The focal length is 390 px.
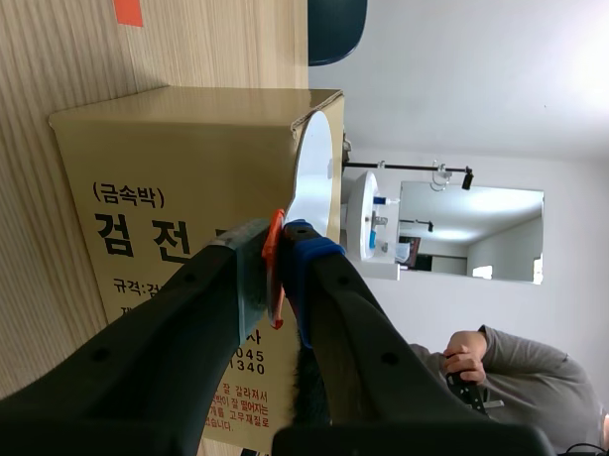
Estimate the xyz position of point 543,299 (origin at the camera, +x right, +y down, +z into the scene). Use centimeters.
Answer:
(150.5, 45.5, 239.2)

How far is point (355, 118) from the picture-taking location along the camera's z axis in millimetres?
2274

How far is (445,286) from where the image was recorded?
100.45 inches

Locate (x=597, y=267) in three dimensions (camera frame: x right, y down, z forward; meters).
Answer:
(1.817, 0.244, 2.332)

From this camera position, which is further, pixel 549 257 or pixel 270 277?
pixel 549 257

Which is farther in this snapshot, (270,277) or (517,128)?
(517,128)

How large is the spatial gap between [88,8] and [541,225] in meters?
2.81

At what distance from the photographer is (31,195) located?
15.1 cm

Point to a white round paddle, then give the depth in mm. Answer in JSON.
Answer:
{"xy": [313, 170], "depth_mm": 155}

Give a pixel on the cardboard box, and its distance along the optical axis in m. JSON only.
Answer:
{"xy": [171, 185], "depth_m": 0.149}

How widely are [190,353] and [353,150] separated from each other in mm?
2726

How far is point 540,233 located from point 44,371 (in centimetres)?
280.9

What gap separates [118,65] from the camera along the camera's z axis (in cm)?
18.8

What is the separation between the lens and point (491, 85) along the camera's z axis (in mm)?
1779

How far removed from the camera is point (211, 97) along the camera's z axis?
0.19 meters

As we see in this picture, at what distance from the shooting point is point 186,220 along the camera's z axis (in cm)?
15.5

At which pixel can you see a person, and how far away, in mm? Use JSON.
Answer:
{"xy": [517, 368], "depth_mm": 908}

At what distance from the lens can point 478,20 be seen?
140.4cm

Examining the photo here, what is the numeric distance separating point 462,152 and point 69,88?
2.68 metres

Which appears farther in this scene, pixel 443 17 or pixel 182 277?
pixel 443 17
